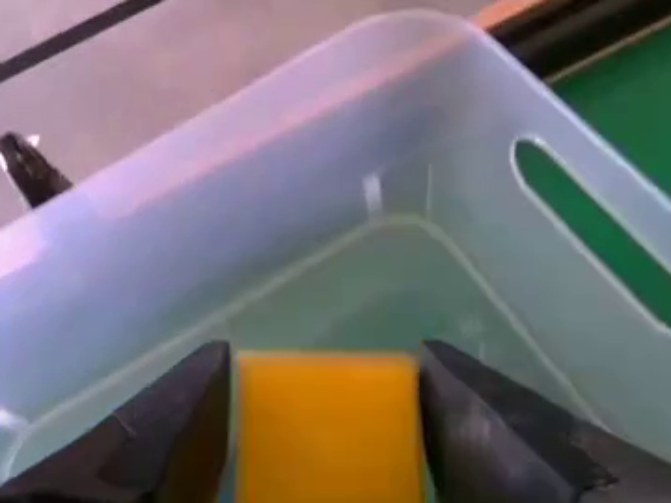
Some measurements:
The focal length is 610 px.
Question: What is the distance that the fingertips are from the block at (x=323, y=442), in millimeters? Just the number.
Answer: 20

